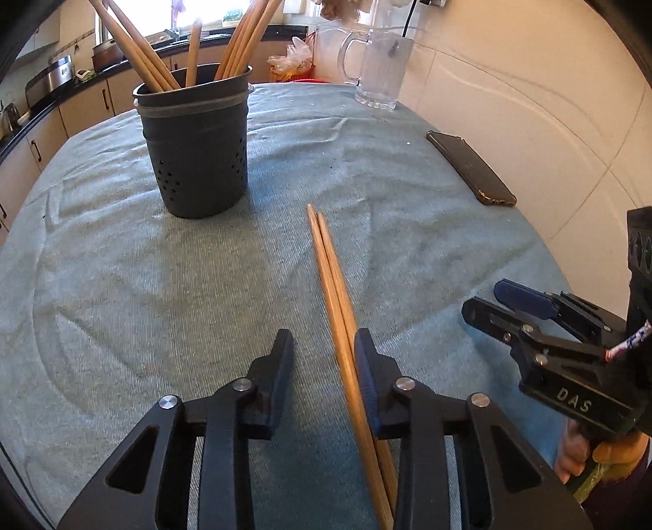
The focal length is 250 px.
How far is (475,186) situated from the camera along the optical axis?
0.256m

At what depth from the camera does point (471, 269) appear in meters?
0.184

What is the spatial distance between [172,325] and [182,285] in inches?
1.07

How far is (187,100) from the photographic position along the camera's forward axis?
96 mm

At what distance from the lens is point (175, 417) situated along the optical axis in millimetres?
55

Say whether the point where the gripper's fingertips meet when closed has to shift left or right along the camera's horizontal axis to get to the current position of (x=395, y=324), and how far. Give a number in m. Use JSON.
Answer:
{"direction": "right", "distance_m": 0.044}

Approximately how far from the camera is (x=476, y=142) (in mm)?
397

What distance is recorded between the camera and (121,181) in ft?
0.603

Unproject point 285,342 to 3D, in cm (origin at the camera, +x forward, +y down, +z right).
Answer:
(11.1, 3.2, -1.8)

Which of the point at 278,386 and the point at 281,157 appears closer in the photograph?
the point at 278,386

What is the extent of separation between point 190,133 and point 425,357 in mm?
193

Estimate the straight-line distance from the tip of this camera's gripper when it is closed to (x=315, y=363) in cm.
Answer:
1.5

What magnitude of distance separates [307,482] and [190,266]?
144 mm

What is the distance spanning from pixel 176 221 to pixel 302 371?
14.2cm

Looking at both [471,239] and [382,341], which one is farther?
[471,239]

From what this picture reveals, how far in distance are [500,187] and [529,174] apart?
0.481 feet

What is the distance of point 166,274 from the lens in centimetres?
14.1

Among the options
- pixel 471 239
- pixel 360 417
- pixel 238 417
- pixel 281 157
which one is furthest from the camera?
pixel 281 157

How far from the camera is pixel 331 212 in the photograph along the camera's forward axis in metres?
0.193

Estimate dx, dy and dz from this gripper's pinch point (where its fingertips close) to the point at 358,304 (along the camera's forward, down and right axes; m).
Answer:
(0.021, -0.015, 0.021)

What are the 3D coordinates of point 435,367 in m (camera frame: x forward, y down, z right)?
(0.134, 0.058, 0.067)

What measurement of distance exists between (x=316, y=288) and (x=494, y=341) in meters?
0.135

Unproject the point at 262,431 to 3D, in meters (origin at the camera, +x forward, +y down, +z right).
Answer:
(0.061, 0.046, -0.018)

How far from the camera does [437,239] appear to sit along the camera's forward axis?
0.643ft

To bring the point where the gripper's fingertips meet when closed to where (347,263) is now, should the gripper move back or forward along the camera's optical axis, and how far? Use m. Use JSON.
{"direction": "forward", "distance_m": 0.037}

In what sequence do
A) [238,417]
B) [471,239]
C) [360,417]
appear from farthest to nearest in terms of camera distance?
[471,239], [360,417], [238,417]
